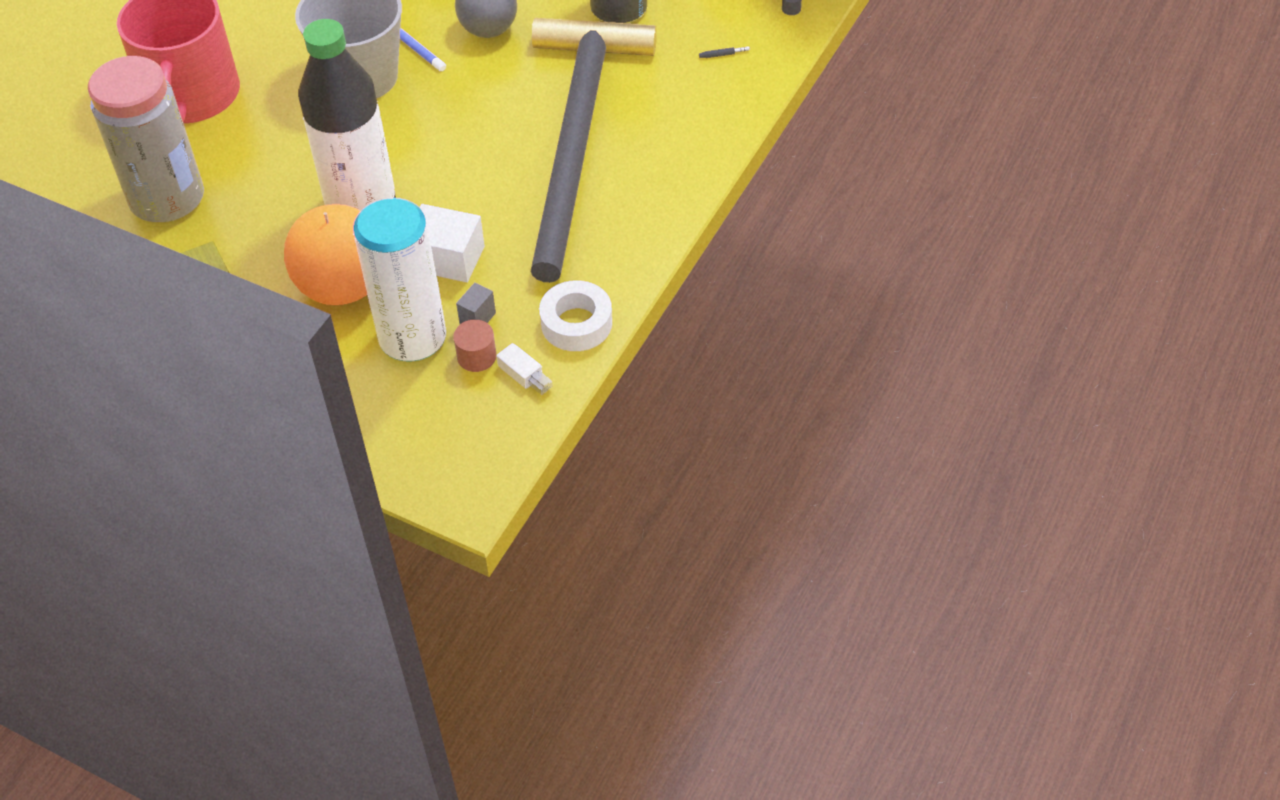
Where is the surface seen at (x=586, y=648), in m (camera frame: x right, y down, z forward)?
(-0.059, 0.274, 1.824)

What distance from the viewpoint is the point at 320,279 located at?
4.176 feet

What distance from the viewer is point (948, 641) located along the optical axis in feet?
5.97

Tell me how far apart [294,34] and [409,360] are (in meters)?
0.41

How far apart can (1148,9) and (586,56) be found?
1.30 meters

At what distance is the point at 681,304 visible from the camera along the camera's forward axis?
6.956ft

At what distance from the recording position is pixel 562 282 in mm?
1332

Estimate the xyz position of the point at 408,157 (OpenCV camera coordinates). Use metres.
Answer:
(-0.199, -0.209, 1.421)

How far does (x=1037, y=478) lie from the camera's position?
1.95 m

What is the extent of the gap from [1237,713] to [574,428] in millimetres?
910

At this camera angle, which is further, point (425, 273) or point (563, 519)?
point (563, 519)

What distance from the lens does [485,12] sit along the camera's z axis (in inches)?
57.90

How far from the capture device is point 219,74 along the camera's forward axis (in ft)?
4.71

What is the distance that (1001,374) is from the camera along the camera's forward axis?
204.2cm

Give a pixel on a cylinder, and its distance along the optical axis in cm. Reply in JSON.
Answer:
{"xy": [475, 345], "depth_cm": 126.1}

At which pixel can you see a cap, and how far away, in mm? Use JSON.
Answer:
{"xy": [791, 7], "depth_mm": 1515}

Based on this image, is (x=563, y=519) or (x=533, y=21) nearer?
(x=533, y=21)

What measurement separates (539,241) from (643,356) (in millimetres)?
750
